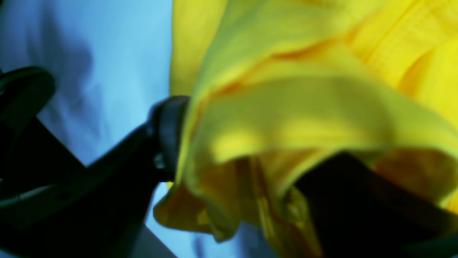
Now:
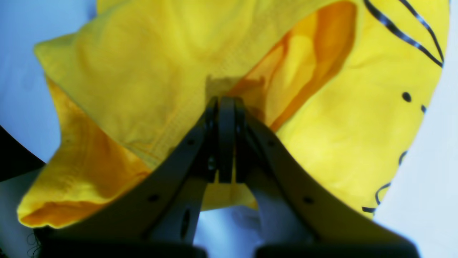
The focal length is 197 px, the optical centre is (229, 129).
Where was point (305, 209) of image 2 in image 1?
on the gripper
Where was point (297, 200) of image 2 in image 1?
on the gripper
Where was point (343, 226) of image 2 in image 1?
on the gripper
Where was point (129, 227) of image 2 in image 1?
on the gripper
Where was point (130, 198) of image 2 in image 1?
on the gripper
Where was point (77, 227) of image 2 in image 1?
on the gripper
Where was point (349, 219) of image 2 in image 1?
on the gripper
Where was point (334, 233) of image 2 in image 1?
on the gripper
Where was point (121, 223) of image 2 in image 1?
on the gripper
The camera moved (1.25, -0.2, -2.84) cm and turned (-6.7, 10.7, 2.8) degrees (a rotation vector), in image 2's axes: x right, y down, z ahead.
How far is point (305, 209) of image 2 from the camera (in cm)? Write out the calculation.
In image 1: it moves with the camera, so can't triangulate
Depth by eye ~ 5.5 cm
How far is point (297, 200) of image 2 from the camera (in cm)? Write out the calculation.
In image 1: it moves with the camera, so can't triangulate
Depth by eye ~ 5.8 cm
